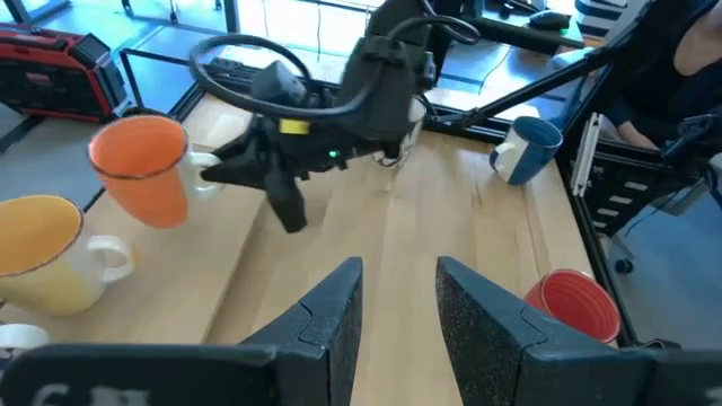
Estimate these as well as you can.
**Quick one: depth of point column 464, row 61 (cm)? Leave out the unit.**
276.5

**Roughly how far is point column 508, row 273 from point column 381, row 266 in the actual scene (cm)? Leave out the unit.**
18.9

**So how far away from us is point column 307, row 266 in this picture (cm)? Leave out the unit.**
49.2

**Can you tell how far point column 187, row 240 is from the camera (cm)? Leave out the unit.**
43.6

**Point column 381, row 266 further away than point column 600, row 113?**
No

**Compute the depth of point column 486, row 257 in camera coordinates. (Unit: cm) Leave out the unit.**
55.0

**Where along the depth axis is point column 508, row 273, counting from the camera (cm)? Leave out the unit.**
53.6

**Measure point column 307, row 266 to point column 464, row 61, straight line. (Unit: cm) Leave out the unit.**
269.6

